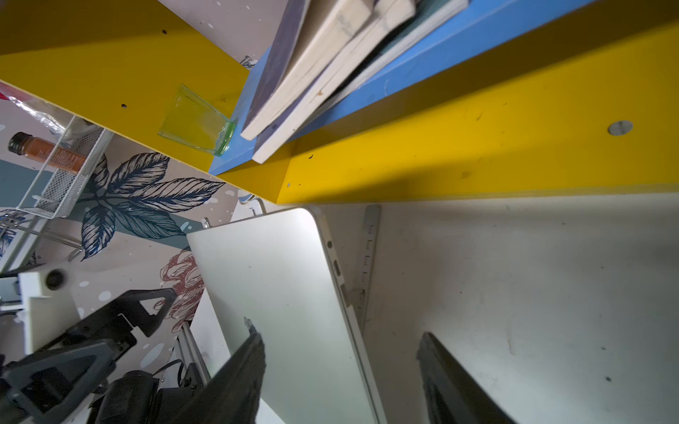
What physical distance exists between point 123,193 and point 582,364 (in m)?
0.886

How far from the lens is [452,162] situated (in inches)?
8.89

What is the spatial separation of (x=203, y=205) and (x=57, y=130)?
334 millimetres

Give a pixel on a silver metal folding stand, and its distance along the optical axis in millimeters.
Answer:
(368, 235), 281 millimeters

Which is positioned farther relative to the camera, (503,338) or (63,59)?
(63,59)

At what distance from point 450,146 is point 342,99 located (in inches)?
5.63

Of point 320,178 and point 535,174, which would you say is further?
point 320,178

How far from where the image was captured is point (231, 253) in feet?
0.718

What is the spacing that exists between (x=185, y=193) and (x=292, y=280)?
2.396 ft

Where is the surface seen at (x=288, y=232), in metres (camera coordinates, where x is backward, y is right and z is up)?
(-0.140, -0.031, -0.012)

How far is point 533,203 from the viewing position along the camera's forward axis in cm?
17.4

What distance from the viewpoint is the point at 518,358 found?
0.152 meters

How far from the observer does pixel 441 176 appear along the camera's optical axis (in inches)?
9.04

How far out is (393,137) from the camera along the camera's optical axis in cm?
29.4

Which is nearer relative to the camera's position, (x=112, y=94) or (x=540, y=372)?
(x=540, y=372)

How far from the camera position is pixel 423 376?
3.54 inches

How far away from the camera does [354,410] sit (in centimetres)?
14.7

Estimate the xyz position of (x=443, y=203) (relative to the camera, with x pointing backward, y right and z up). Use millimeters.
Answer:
(-227, 98, 6)
